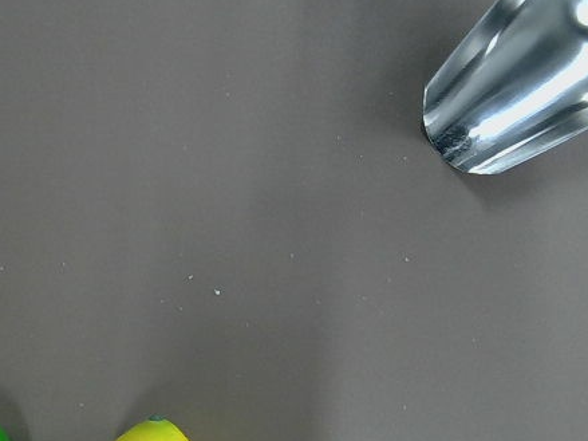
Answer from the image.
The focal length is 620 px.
- How far from the camera would you say the spot at pixel <101, 170> is?
- about 405 mm
- What's the depth of the spot at pixel <533, 286> in this frame?
- about 364 mm
- What's the length of the vector from the spot at pixel <533, 286> to the spot at pixel <101, 170>?
- about 280 mm
- Along the viewing direction, how far away is the spot at pixel <327, 223>?
- about 384 mm
- How far does the spot at pixel <327, 223> sit from the spot at pixel <377, 413>?
- about 117 mm
- Depth to the spot at pixel <556, 409>, please.
- about 355 mm
- What's the distance to the spot at pixel <377, 413> from the camera position?
- about 367 mm
- For this image, determine the depth of the spot at pixel <366, 156>.
- about 385 mm
